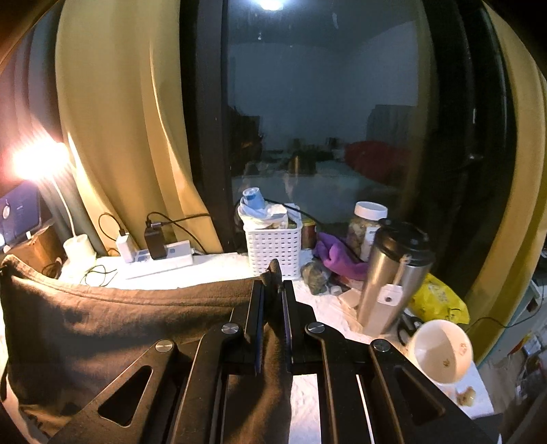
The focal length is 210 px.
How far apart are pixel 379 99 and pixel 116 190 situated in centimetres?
69.9

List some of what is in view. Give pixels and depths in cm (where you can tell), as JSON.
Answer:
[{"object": "white basket", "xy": [274, 246], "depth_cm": 36.0}, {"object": "steel tumbler", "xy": [390, 283], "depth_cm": 20.9}, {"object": "white mug", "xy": [441, 352]}]

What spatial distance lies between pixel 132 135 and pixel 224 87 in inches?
8.35

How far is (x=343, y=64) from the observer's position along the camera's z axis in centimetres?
37.0

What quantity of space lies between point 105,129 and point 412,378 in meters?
0.523

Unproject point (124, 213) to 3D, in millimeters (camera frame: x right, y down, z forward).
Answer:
(-341, -48, 398)

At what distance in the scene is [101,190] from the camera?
0.336 meters

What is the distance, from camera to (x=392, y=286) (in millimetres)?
207

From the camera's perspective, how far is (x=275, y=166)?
1.494 feet

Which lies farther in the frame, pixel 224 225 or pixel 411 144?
pixel 411 144

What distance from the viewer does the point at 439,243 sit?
60.4 cm

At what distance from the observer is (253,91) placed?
361mm

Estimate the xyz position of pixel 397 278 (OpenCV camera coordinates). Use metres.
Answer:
(0.140, 0.050, 0.202)

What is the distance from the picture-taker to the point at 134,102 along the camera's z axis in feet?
0.953

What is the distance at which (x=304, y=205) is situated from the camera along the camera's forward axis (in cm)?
52.4

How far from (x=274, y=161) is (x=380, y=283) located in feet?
1.113

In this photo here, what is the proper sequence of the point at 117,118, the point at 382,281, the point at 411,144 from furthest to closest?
the point at 411,144
the point at 117,118
the point at 382,281
